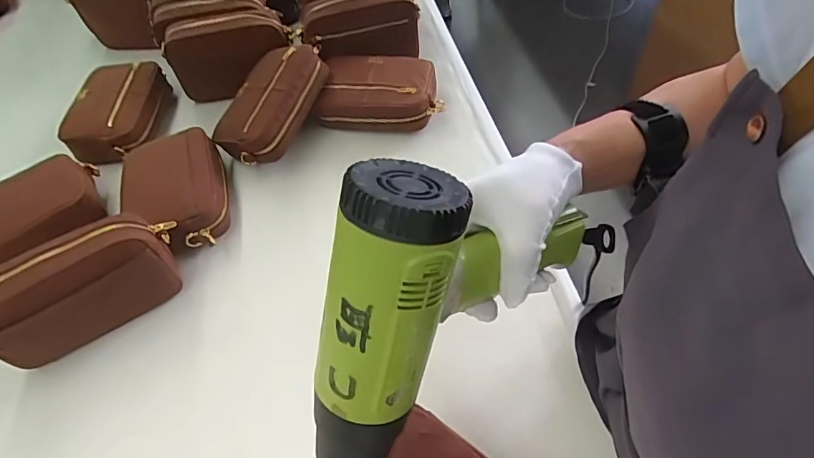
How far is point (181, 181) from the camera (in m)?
0.587
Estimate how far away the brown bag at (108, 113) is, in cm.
72.9
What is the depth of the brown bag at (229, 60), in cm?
76.2
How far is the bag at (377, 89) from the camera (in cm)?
74.3
